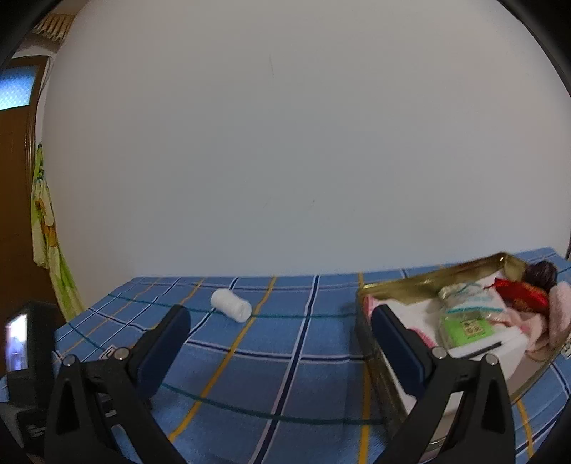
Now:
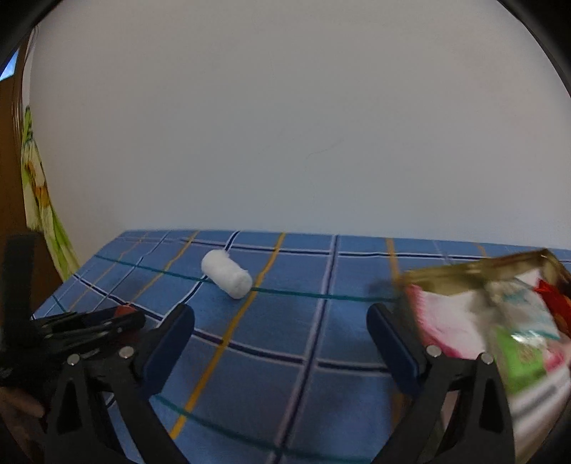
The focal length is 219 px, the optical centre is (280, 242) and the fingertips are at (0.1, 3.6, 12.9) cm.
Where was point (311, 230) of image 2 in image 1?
[297, 272]
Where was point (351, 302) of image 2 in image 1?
[327, 318]
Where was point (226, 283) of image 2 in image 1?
[231, 311]
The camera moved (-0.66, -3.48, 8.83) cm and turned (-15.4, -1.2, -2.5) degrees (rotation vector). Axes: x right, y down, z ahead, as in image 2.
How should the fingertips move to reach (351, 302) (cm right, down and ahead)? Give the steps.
Same point in image 1: (327, 318)
Lens distortion: too large to triangulate
Depth by eye ~ 22.3 cm
Right of the camera ~ 7.8 cm
Down from the camera ~ 6.5 cm
From the fingertips = (right, down, depth) - fingertips = (7.8, 6.5, 22.3) - (0.1, 3.6, 12.9) = (7.7, 2.9, 9.4) cm
Between the fingers? no
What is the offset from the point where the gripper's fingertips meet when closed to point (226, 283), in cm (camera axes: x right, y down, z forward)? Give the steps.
Same point in image 1: (231, 311)
Lens distortion: small
With the camera's turn undone = (231, 311) rotated by (15.4, 1.2, 2.5) degrees = (236, 248)
Parallax in y = 248 - 283 = -35 px
Pixels from centre = 248 - 242 = 6 px
Depth = (focal length * move down - pixels from centre * move ahead) / parallax = (219 * (-3.48) - 6 * 8.83) / (-35) = (-762.12 - 52.98) / (-35) = -815.1 / (-35) = 23.3 cm
Right of the camera ~ -5.9 cm
Down from the camera ~ 4.6 cm
From the fingertips = (right, down, depth) - fingertips = (-5.9, 4.6, 23.3) - (0.1, 3.6, 12.9) = (-6.0, 1.0, 10.4) cm
Between the fingers? no
